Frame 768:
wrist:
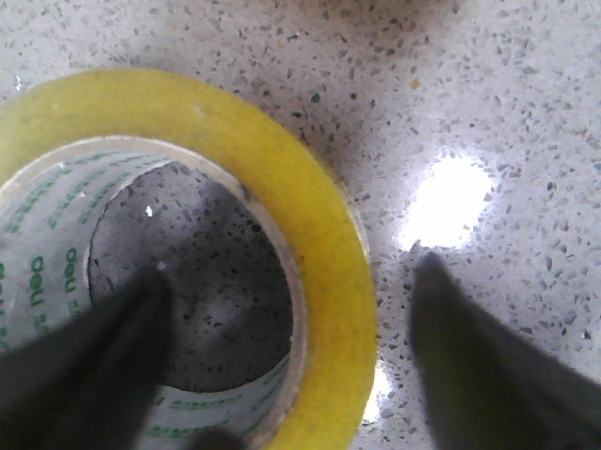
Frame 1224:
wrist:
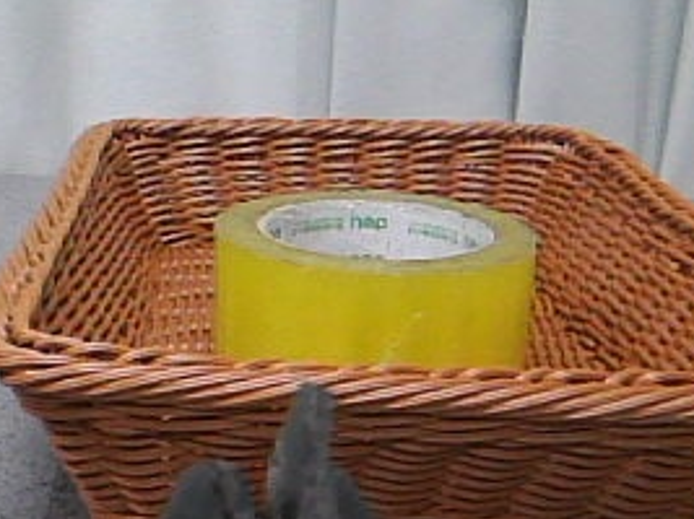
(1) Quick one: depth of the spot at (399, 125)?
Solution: 24.5in
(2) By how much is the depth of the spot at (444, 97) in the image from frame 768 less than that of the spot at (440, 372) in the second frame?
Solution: 6.6in
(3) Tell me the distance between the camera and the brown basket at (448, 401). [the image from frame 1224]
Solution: 11.6in
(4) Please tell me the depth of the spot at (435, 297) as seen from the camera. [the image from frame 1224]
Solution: 15.5in
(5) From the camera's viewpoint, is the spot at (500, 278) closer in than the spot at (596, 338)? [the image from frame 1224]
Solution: Yep
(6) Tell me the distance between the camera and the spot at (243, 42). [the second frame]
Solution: 30.3in
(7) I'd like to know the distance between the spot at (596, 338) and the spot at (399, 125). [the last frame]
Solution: 6.9in
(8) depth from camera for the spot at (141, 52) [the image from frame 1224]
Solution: 30.2in
